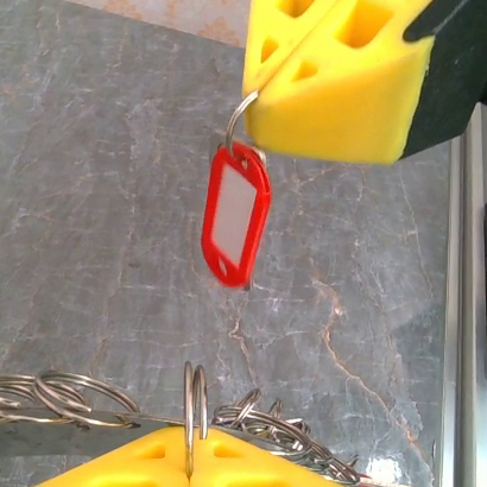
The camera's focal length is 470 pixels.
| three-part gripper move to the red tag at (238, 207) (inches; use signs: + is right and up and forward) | 0.5, 1.4, 2.1 |
